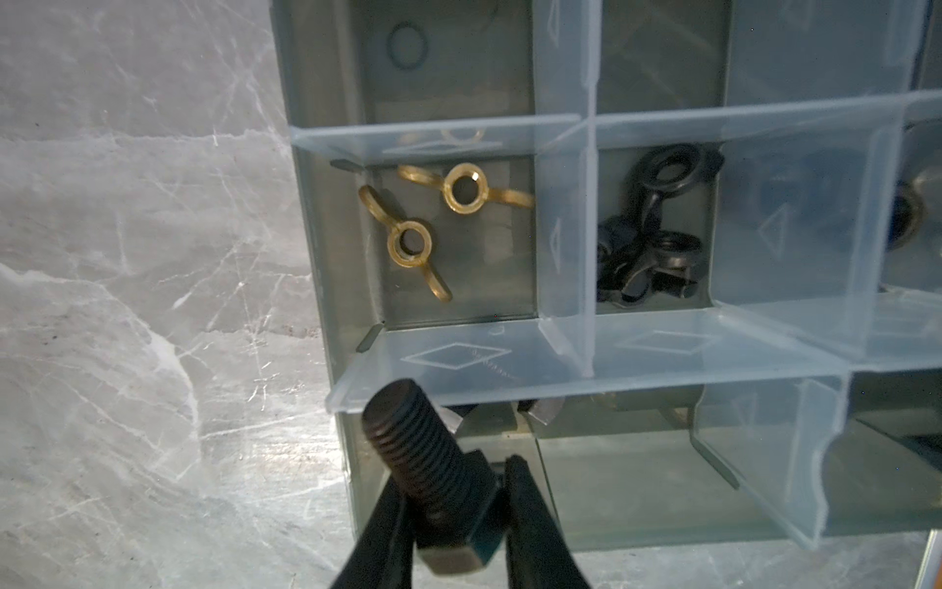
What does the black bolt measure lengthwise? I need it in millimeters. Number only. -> 33
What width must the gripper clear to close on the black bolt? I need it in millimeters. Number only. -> 15
